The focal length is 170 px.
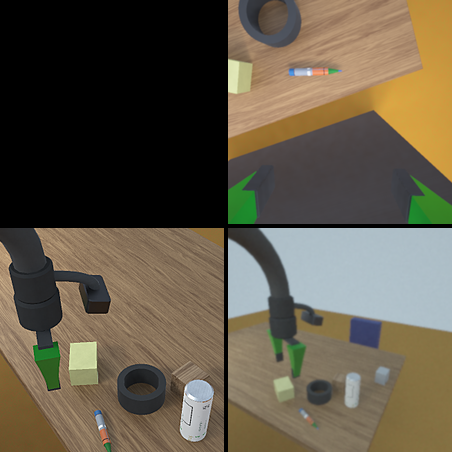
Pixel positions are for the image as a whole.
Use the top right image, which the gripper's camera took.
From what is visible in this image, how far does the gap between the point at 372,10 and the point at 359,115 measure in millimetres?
1001

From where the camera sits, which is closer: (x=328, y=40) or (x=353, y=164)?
(x=328, y=40)

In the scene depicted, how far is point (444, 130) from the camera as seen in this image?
54.88 inches

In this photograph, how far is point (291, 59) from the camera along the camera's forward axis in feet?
1.17

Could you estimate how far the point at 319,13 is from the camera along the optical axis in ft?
1.11

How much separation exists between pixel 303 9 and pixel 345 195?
0.52 m

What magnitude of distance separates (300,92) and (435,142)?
1388 millimetres

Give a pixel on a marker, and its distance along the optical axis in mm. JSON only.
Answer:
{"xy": [312, 71], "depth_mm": 349}

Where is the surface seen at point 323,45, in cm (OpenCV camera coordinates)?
(-3.6, -14.3, 35.3)

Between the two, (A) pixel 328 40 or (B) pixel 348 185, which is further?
(B) pixel 348 185

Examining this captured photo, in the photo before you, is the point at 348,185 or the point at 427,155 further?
the point at 427,155

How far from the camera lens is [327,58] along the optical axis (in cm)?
36.0

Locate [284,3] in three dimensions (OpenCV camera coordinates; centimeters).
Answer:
(-11.2, -22.0, 33.0)

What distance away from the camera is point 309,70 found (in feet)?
1.15

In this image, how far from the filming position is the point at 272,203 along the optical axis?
61.1cm

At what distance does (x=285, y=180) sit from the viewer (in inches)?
29.14

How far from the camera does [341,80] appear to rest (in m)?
0.37

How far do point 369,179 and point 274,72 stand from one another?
1.470 feet
